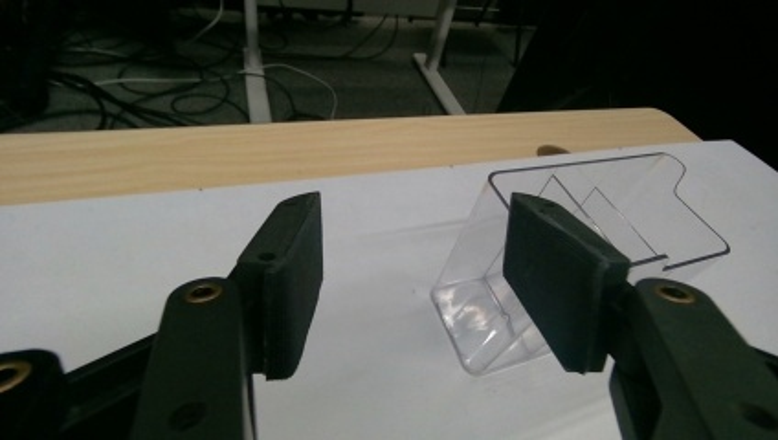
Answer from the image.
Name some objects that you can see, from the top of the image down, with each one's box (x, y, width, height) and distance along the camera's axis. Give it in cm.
- white metal table leg: [413, 0, 51, 114], 171.8 cm
- white metal table leg: [244, 0, 28, 123], 146.6 cm
- black cable: [244, 73, 83, 48], 141.5 cm
- black cable: [0, 108, 138, 24], 122.0 cm
- clear plastic container: [431, 154, 297, 222], 23.5 cm

